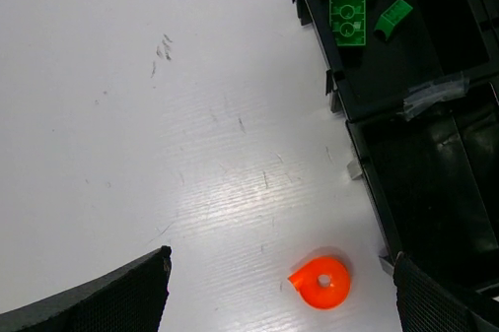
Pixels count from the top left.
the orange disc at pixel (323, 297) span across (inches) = 1.9
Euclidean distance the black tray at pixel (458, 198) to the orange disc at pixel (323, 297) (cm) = 15.5
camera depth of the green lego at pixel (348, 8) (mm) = 343
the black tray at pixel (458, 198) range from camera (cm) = 36.0
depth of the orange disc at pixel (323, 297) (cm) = 35.2
